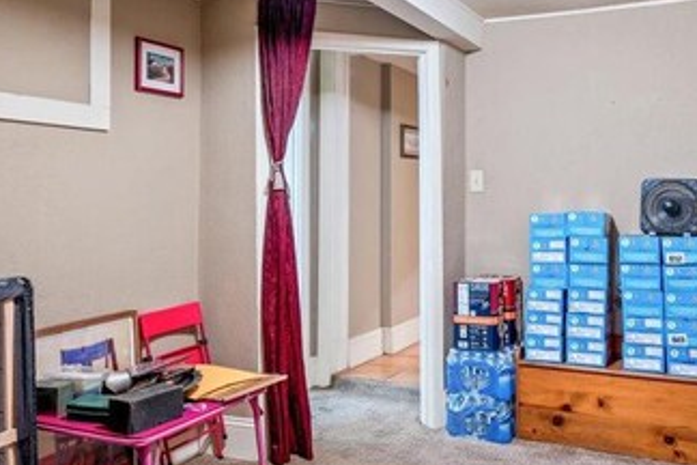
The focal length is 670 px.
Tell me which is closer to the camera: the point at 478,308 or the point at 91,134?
the point at 91,134

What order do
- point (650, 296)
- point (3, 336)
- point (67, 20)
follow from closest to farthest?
point (3, 336) < point (67, 20) < point (650, 296)

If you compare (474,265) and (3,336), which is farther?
(474,265)

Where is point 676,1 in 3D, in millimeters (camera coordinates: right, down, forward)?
(1678, -1182, 3289)

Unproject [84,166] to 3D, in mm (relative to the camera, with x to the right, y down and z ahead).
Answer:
(-1031, -263, 2720)

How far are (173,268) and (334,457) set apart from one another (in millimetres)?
1163

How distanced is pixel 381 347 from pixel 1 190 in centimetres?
322

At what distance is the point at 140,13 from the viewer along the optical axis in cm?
296

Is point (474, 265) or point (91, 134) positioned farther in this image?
point (474, 265)

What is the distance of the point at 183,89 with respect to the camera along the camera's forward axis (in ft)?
10.5

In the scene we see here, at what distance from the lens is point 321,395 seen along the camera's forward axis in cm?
430

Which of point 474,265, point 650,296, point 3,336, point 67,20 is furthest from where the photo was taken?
point 474,265

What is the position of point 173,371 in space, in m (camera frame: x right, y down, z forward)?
(-0.62, 0.49, 2.49)

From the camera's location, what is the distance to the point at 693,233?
3.08m

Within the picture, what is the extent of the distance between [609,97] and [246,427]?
8.16 feet

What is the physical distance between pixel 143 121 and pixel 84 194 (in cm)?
45

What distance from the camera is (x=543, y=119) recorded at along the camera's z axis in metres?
3.65

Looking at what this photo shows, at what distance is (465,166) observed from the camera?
3878 millimetres

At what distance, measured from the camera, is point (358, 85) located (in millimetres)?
4678

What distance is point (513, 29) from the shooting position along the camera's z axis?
370 centimetres

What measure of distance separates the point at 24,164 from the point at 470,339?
2.21 meters

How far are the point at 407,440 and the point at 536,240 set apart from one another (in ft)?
3.95

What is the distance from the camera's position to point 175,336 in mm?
3176
